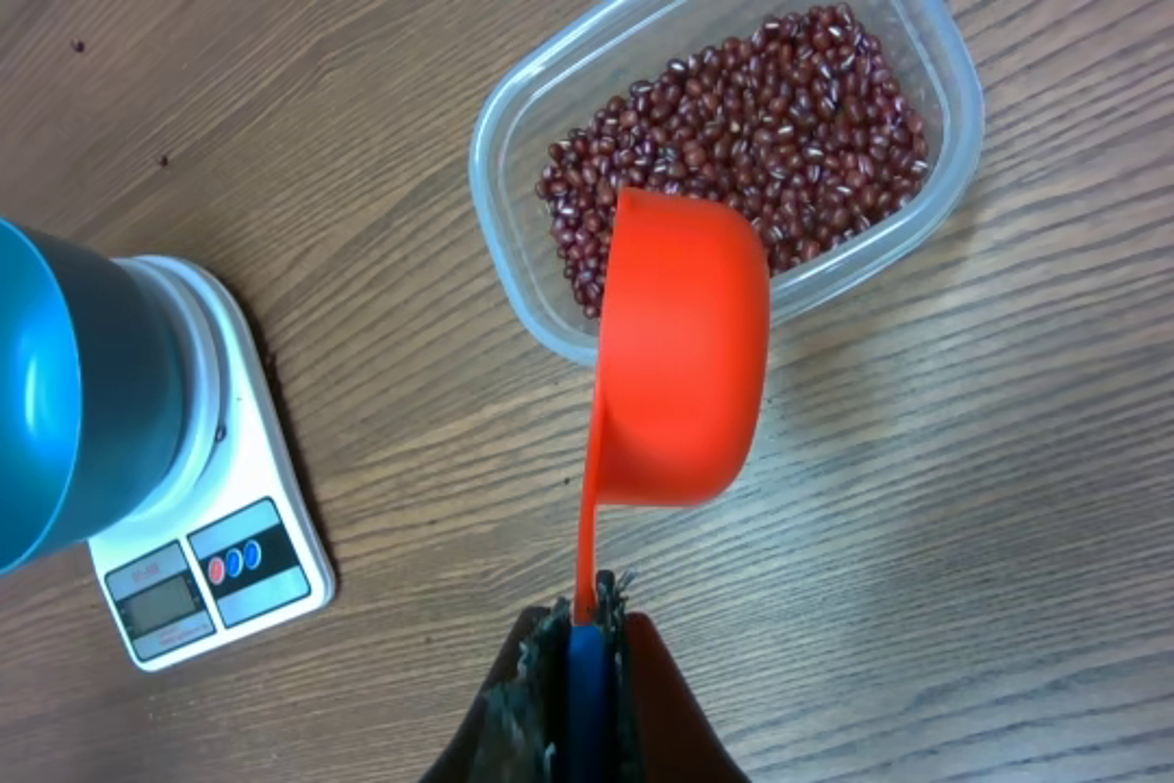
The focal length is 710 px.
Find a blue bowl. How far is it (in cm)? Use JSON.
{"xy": [51, 388], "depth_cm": 38.7}
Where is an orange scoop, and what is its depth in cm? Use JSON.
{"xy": [683, 333], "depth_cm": 11.9}
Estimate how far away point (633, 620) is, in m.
0.087
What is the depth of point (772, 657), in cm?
28.6
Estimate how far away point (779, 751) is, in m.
0.285
